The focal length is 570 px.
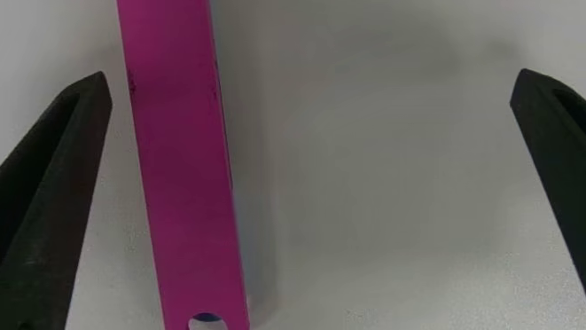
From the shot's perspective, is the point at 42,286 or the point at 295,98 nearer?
the point at 42,286

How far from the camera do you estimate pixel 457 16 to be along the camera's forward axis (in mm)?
137

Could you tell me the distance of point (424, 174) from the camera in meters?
0.144

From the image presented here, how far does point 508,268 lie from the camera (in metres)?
0.149

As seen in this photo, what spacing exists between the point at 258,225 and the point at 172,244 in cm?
2.4

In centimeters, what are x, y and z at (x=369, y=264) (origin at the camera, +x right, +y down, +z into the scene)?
(1.9, 2.5, 14.8)

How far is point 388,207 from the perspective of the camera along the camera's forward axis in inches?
5.74

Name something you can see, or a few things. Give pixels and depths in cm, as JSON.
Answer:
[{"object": "pink strip", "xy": [176, 90], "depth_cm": 12.4}]

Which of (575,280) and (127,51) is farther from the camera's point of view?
(575,280)

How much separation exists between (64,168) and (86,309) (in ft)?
0.226

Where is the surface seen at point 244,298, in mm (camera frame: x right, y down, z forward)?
(-11, 31, 136)

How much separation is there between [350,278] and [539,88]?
0.066 metres

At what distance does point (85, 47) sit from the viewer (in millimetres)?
137

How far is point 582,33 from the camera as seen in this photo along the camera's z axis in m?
0.139

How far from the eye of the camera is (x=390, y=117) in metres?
0.142

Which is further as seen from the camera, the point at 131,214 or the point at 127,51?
the point at 131,214

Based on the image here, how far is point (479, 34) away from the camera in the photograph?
0.453ft
